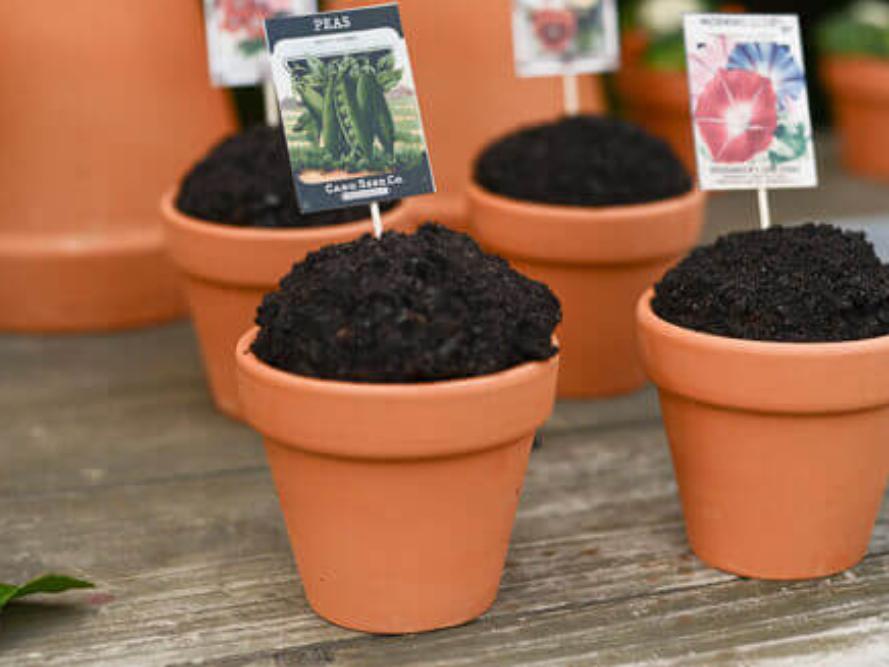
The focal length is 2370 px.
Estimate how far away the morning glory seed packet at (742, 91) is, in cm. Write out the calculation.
Edges: (742, 14), (757, 189)
Actual size ≈ 4.8 cm
Size in pixels = √((757 - 742)² + (189 - 14)²) = 176 px
Depth = focal length × actual size / size in pixels = 2370 × 4.8 / 176 = 64.6 cm
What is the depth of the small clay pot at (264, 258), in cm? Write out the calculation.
Edges: (162, 219), (417, 219)
Actual size ≈ 7.6 cm
Size in pixels = 417 - 162 = 255 px
Depth = focal length × actual size / size in pixels = 2370 × 7.6 / 255 = 70.6 cm
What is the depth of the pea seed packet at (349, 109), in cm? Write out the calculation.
Edges: (329, 11), (368, 205)
Actual size ≈ 5.1 cm
Size in pixels = √((368 - 329)² + (205 - 11)²) = 198 px
Depth = focal length × actual size / size in pixels = 2370 × 5.1 / 198 = 61.0 cm
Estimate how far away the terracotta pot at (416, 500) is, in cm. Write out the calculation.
Edges: (238, 391), (556, 391)
Actual size ≈ 7.9 cm
Size in pixels = 556 - 238 = 318 px
Depth = focal length × actual size / size in pixels = 2370 × 7.9 / 318 = 58.9 cm
